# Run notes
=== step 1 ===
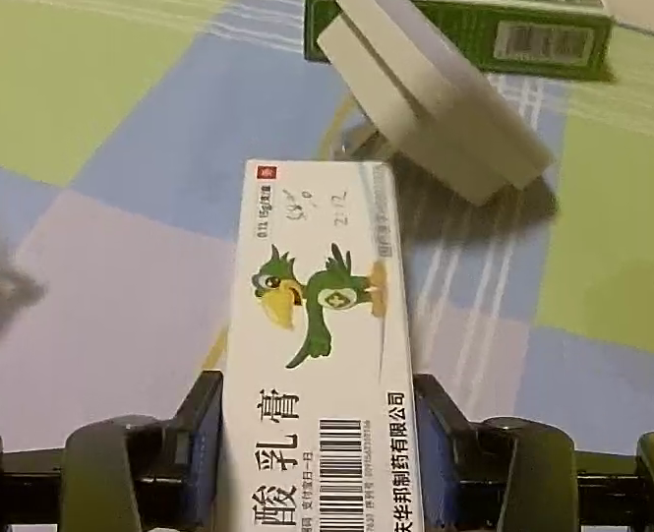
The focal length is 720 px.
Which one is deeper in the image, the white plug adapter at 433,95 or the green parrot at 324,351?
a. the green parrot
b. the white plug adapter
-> b.
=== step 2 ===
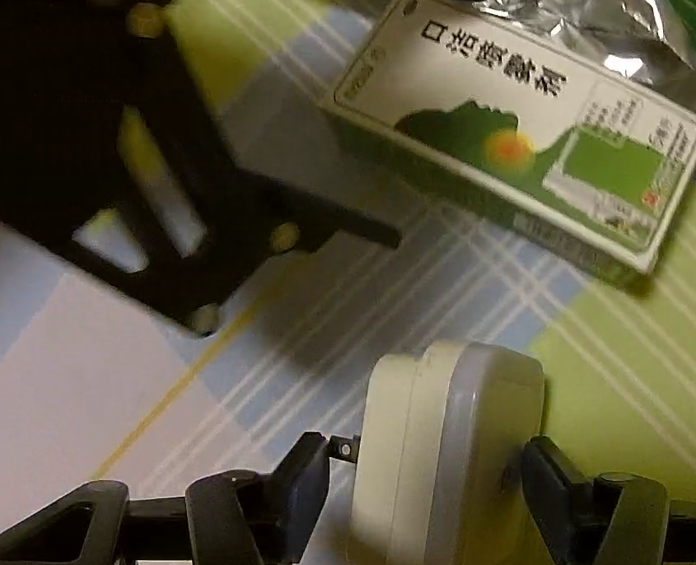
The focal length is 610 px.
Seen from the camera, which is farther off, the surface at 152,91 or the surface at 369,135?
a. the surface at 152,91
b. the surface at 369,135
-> b.
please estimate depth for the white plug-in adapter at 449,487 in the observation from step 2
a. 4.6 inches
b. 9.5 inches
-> a.
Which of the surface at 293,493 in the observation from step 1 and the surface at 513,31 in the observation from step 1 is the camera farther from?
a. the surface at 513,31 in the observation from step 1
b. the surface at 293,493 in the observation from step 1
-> a.
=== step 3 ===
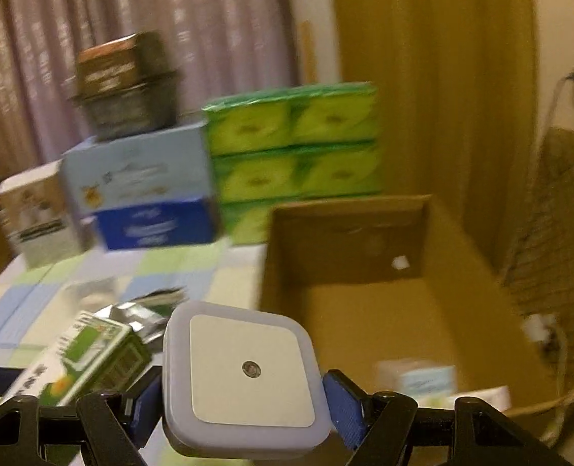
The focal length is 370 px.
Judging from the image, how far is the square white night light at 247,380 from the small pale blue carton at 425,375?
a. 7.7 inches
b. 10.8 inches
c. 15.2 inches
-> a.
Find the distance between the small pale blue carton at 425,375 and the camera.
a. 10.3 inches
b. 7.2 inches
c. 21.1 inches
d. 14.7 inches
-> a.
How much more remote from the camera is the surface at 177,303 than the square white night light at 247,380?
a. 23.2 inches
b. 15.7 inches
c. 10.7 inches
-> b.
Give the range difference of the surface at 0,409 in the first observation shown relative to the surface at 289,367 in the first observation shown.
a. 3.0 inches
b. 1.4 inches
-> b.
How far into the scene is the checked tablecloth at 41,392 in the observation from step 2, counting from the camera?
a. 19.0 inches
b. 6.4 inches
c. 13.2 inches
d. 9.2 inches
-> d.
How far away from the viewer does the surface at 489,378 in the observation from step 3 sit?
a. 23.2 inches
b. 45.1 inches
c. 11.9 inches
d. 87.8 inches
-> c.
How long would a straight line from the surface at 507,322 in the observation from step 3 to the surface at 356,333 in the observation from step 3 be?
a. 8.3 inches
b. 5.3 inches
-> a.
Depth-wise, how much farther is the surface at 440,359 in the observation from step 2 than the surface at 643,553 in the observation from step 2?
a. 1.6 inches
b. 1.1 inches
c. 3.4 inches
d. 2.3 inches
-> d.
